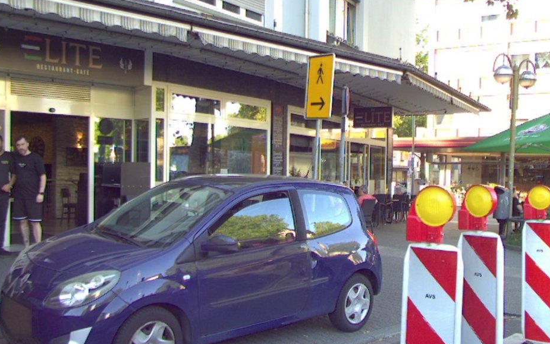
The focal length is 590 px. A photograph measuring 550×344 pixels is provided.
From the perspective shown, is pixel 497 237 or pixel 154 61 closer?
pixel 497 237

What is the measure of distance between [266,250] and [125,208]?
1391mm

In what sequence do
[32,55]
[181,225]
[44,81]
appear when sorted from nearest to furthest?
[181,225] → [32,55] → [44,81]

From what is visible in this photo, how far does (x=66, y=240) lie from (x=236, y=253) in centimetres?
136

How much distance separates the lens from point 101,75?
1022 cm

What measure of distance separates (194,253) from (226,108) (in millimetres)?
8491

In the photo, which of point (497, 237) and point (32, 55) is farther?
point (32, 55)

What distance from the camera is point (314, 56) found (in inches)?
343

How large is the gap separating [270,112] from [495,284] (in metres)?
6.81

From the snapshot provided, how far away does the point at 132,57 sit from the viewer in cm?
1055

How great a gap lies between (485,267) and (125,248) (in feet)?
23.2

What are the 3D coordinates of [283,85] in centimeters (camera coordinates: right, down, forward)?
(21, -198, 1415)

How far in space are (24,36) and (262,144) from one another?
591cm

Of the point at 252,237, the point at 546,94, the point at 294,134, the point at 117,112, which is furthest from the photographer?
the point at 546,94

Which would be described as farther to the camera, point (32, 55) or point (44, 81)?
point (44, 81)

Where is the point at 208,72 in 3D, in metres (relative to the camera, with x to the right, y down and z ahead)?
(-1.35, -1.93, 11.96)

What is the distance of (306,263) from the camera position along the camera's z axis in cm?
525

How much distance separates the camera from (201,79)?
1182 centimetres

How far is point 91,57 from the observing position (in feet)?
33.1

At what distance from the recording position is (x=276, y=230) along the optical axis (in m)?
5.64

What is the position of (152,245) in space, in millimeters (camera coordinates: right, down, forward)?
(-904, 521, 4340)

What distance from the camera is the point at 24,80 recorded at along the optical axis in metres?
10.0

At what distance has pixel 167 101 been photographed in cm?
1105
